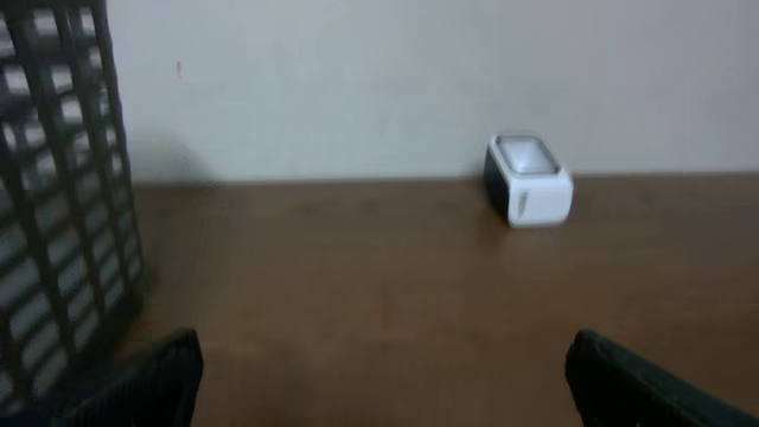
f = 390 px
To be in line with the basket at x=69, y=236, the fingertips should slide 0.191 m to the left.
The remaining forward travel before the fingers are even with the basket is 0.132 m.
